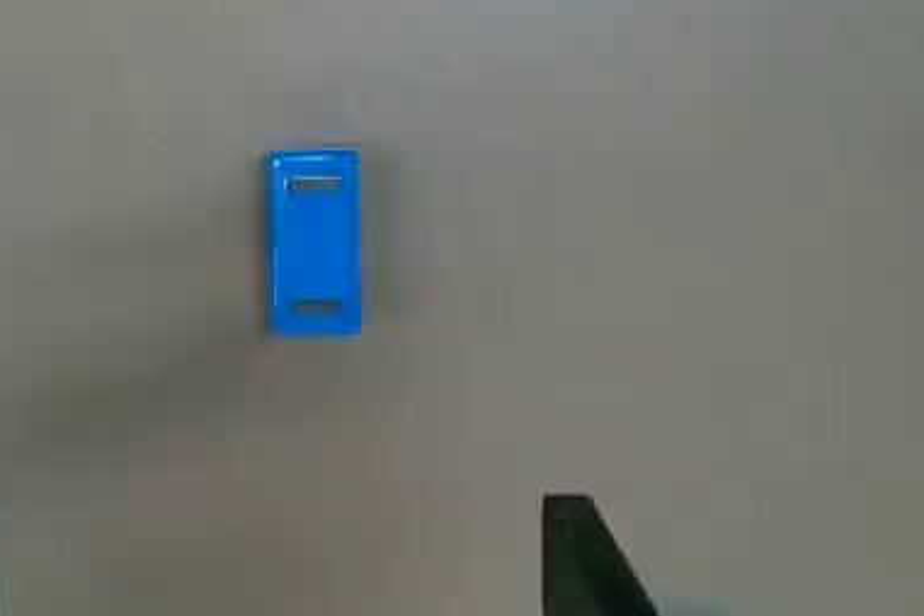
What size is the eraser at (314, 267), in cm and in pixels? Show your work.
True size ≈ 10.8 cm
Edge pixels: (314, 151), (314, 335)
Size in pixels = 335 − 151 = 184 px
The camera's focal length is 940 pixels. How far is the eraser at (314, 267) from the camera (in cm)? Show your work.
Distance from the camera = focal length × true size ÷ size in pixels = 940 × 10.8 ÷ 184 = 55.2 cm
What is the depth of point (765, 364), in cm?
57.8
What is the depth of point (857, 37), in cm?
55.6
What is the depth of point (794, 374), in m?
0.58
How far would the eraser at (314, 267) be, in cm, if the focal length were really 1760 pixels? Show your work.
Distance from the camera = focal length × true size ÷ size in pixels = 1760 × 10.8 ÷ 184 = 103.3 cm
